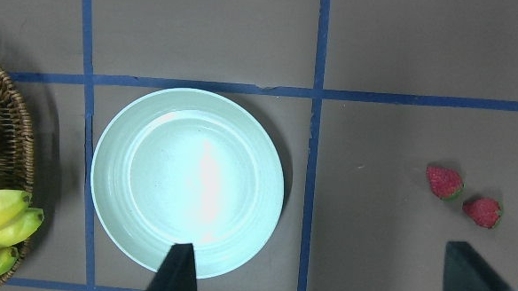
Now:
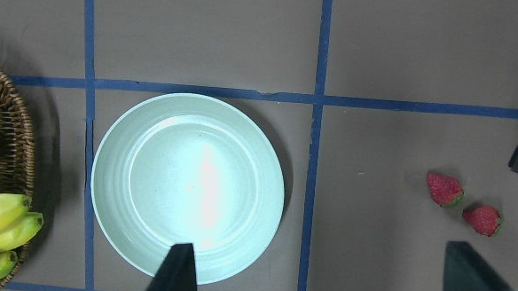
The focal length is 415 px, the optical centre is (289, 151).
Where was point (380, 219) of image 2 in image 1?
[380, 212]
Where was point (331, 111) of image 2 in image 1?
[330, 105]
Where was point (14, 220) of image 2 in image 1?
[15, 216]
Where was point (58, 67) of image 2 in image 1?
[56, 63]
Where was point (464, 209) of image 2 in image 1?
[464, 202]
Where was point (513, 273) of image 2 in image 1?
[513, 266]
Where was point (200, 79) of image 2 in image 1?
[198, 74]
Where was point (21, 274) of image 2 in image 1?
[22, 270]
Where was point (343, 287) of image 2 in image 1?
[344, 280]
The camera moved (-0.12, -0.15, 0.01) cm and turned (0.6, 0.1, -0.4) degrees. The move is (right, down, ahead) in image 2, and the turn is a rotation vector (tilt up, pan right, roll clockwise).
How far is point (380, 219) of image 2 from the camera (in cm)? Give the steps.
In image 1: (380, 212)
Lens distortion: small
With the camera's turn undone = (380, 212) rotated by (-0.6, -0.1, 0.4) degrees = (379, 217)
Parallax in y = 217 - 219 = -2 px, too small to triangulate
Depth by eye ≈ 44.0 cm
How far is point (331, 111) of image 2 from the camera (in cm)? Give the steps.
In image 1: (330, 105)
Lens distortion: small
With the camera's turn undone = (330, 105) rotated by (-0.6, -0.1, 0.4) degrees = (330, 110)
Parallax in x = 330 - 331 = -1 px, too small to triangulate
Depth by eye ≈ 42.3 cm
